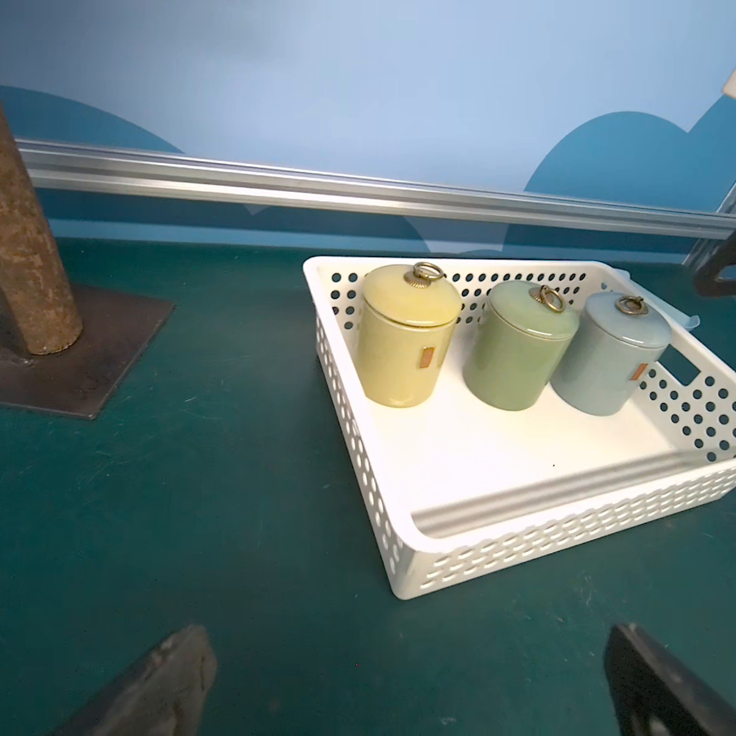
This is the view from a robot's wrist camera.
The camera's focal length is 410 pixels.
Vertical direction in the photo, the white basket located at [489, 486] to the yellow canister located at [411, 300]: up.
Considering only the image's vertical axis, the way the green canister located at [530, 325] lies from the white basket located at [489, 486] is up.
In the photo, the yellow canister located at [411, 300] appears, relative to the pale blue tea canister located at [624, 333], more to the left.
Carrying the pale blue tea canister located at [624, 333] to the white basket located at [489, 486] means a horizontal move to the left in the frame.
